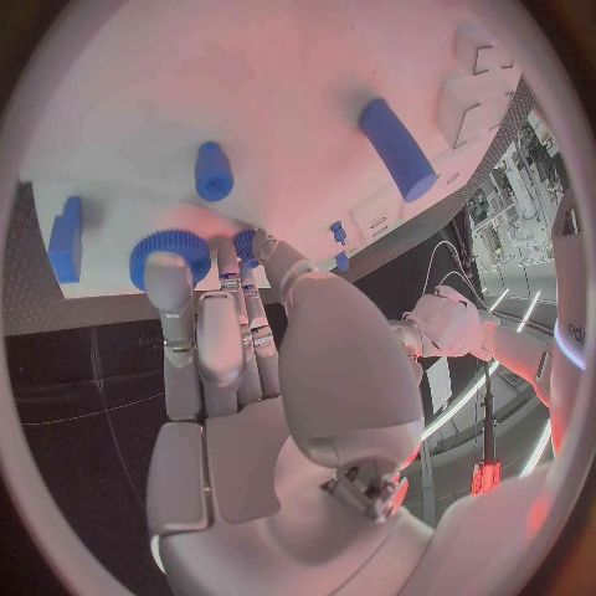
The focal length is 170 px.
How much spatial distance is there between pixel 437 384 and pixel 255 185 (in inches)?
54.69

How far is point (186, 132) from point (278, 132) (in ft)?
0.130

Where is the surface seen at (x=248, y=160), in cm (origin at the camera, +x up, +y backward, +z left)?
(5.4, -7.1, 2.2)

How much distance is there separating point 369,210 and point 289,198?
0.099 metres

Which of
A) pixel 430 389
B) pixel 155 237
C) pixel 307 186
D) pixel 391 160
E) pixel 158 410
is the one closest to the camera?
pixel 391 160

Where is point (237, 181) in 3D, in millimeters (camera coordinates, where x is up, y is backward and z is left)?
(50, -80, 30)

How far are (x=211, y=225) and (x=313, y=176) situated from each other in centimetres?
7.4

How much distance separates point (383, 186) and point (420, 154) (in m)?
0.109

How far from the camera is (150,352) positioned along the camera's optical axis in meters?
0.538

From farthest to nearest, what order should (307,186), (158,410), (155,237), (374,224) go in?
(158,410) > (374,224) > (307,186) > (155,237)

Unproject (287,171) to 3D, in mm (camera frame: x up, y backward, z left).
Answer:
(60, -89, 3)

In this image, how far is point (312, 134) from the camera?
6.9 cm

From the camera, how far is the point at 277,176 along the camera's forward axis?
3.53 inches

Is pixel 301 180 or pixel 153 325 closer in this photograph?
pixel 301 180

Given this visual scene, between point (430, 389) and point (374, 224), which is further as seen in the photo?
point (430, 389)

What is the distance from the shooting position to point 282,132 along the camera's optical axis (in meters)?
0.063

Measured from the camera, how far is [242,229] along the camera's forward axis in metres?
0.124

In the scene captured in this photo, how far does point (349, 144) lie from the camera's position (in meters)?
0.081

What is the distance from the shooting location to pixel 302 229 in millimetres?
164

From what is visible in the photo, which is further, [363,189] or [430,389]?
[430,389]

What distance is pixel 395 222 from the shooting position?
0.233 metres

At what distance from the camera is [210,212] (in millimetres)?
93
